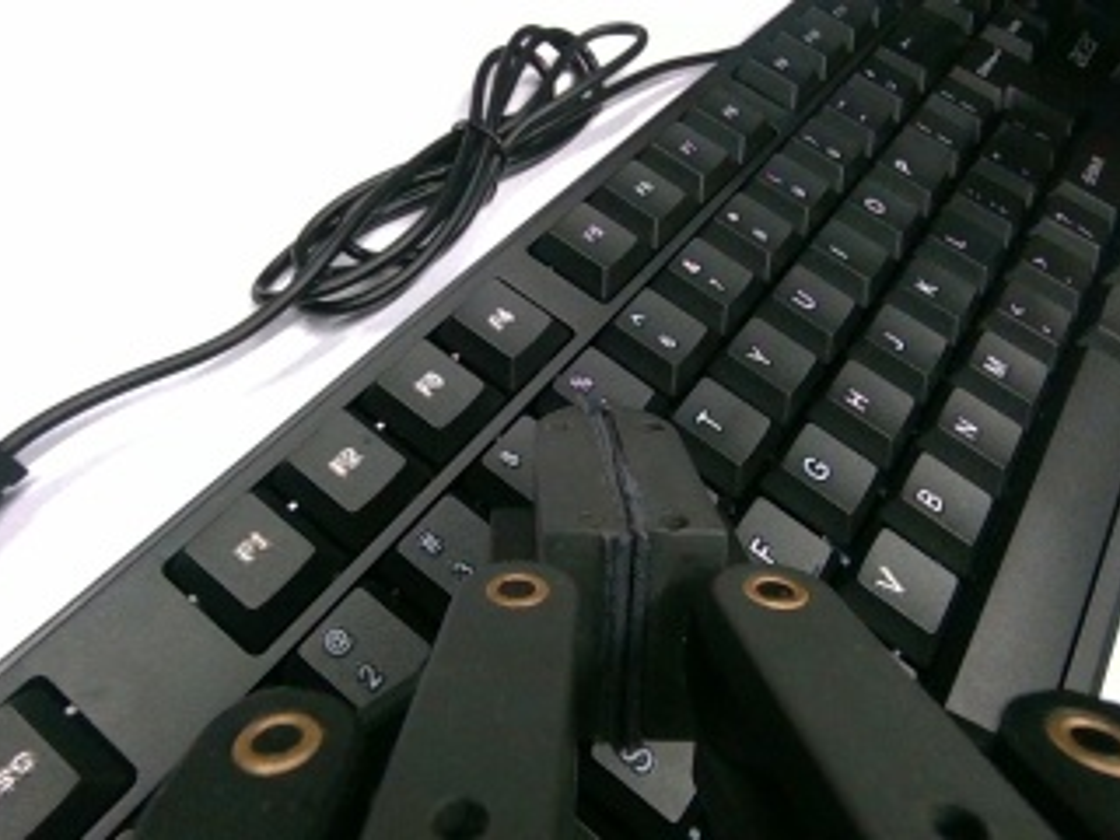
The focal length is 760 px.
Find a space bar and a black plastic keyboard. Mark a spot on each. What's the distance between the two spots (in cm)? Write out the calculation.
Space bar: at (1013, 663), depth ~ 11.8 cm
Black plastic keyboard: at (873, 271), depth ~ 15.8 cm
Difference across the image ~ 6.9 cm
Depth difference = 15.8 - 11.8 = 4.0 cm
Total distance = sqrt(difference across the image**2 + depth difference**2) = sqrt(6.9**2 + 4.0**2) = 8.0 cm
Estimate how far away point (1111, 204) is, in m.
0.184
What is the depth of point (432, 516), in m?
0.114
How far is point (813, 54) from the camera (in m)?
0.197
